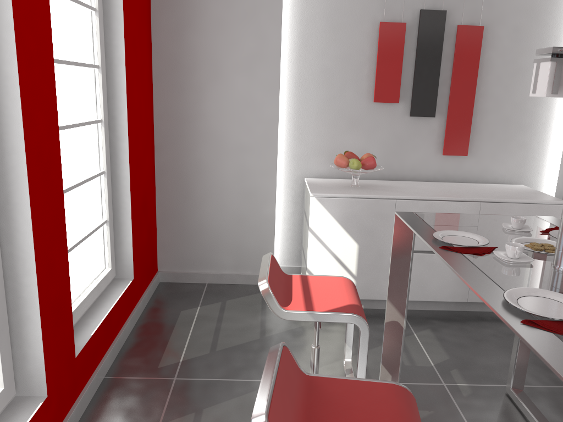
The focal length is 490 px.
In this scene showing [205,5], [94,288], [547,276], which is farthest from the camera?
[205,5]

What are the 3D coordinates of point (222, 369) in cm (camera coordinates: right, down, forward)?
(-34, 91, 280)

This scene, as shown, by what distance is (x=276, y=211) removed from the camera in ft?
13.5

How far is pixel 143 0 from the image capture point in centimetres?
332

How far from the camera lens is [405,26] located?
147 inches

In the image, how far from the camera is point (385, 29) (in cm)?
372

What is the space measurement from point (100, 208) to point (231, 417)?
1.45 metres

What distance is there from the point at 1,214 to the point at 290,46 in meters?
2.61

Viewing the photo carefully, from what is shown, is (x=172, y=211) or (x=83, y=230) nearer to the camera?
(x=83, y=230)

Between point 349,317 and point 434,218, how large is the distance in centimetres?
75

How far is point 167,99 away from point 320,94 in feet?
3.91

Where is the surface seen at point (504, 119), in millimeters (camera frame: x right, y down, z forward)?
(1814, -745, 3968)

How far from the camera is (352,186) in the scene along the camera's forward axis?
365 cm

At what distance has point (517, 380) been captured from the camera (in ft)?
8.64

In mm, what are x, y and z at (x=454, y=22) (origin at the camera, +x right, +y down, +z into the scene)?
(1340, -1459, 3778)

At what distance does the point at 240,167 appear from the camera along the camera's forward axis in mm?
3810

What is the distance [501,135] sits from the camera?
4.00 metres

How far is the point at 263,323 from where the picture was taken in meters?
3.36

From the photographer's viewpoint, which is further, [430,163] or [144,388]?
[430,163]

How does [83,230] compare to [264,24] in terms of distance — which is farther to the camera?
[264,24]

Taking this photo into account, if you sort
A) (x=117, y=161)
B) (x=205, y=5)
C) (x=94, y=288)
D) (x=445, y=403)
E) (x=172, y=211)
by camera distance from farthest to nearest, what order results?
(x=172, y=211) > (x=205, y=5) > (x=117, y=161) > (x=94, y=288) > (x=445, y=403)

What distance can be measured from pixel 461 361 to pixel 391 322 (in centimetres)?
75

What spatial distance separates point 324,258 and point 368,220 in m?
0.41
